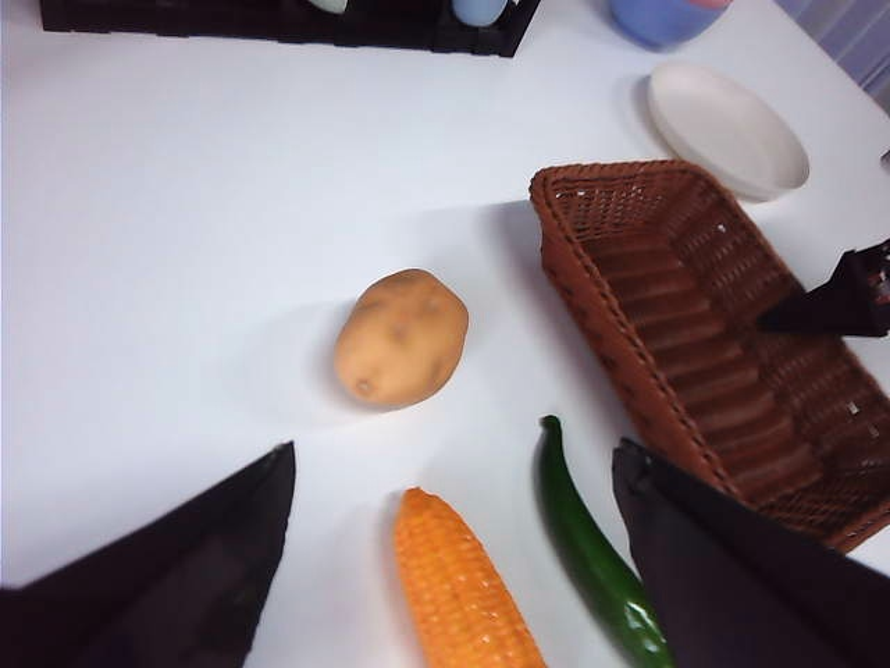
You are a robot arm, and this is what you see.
[request] After turning the printed photo 180 degrees, which side of the cucumber is the potato on, left or right?
[reply] right
[request] Someone facing the camera is told to glance toward the cucumber. With 12 o'clock straight ahead, should they glance nearer 9 o'clock or 3 o'clock?
[reply] 9 o'clock
[request] Starting a slow downward pan at the top of the picture, which would a viewer see before the other: the potato or the corn?
[reply] the potato
